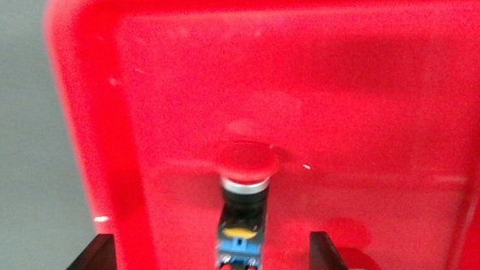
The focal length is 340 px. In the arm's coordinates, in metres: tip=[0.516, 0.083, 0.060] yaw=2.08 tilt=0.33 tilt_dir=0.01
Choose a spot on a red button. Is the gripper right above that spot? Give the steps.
Red button: at (243, 202)
Going straight down, the gripper lands at: (227, 211)
Gap right in the picture ≈ 0.011 m
Gap up in the picture ≈ 0.007 m
Picture right, in the arm's axes = (cos(yaw), sin(yaw)) = (cos(2.08), sin(2.08)) = (-0.487, 0.873)
Picture up, in the arm's axes = (-sin(yaw), cos(yaw)) = (-0.873, -0.487)
Move = gap right × picture right + gap up × picture up = 0.011 × (-0.487, 0.873) + 0.007 × (-0.873, -0.487) = (-0.011, 0.006) m
New position = tip + move = (0.516, 0.083) + (-0.011, 0.006) = (0.505, 0.089) m
Distance to move = √((-0.011)² + 0.006²) = 0.013 m
Lined up (within 0.02 m)? 0.013 < 0.02, so yes
